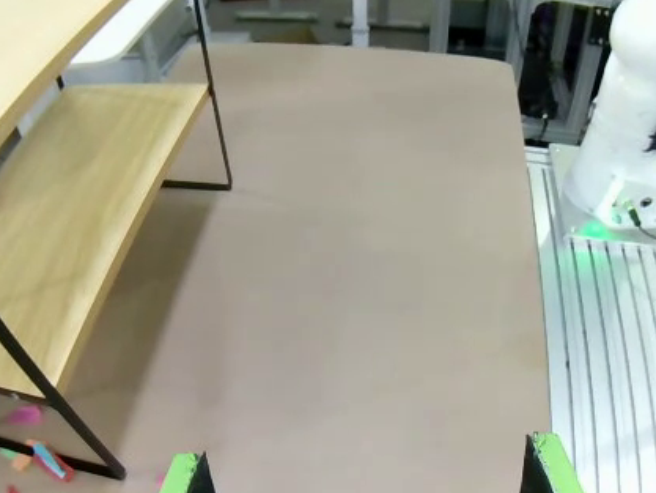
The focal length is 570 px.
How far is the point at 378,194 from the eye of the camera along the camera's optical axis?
0.730 m

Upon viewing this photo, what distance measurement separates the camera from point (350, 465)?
49.1 cm

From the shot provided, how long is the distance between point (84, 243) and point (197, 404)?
0.629 feet

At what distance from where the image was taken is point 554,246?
86.0 centimetres

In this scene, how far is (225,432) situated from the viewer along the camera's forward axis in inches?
20.31

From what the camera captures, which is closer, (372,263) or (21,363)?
(21,363)

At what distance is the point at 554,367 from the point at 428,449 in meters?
0.303

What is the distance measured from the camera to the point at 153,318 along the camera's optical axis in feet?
1.998

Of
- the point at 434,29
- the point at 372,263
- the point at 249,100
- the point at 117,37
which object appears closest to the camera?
the point at 372,263

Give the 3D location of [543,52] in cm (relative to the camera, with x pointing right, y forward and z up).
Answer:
(93.9, 229.6, 86.0)

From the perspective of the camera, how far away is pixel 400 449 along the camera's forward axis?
500mm

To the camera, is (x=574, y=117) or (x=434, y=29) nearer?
(x=434, y=29)

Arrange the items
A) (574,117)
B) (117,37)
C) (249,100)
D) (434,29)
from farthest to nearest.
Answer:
(574,117)
(434,29)
(117,37)
(249,100)

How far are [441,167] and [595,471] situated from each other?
0.445 m

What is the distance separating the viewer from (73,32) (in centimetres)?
35.4

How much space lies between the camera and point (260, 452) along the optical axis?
19.72 inches

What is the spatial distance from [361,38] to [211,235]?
5.311ft

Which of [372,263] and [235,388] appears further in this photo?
[372,263]

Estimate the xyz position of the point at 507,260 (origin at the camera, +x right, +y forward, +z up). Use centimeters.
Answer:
(21.1, 65.0, -1.5)

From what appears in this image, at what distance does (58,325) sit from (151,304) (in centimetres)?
21.4

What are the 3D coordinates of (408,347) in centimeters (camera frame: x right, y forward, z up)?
(8.2, 57.4, -10.2)

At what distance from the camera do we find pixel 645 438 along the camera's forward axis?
0.630 m

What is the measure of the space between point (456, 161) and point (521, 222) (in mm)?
137
